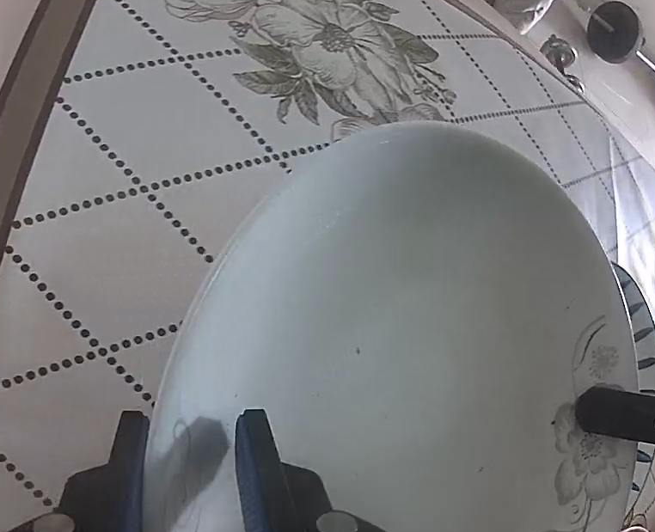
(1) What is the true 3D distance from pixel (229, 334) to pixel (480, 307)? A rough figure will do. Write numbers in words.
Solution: nine centimetres
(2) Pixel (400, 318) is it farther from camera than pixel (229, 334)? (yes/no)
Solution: yes
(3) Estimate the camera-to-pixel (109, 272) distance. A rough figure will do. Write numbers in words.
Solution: nineteen centimetres
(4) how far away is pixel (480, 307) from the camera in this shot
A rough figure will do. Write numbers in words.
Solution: seventeen centimetres
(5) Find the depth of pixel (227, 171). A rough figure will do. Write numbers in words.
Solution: twenty-two centimetres
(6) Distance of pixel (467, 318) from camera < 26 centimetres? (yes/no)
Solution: yes
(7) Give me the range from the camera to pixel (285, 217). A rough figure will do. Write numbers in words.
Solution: twelve centimetres
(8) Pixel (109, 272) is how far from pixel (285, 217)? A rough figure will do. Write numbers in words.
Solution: ten centimetres
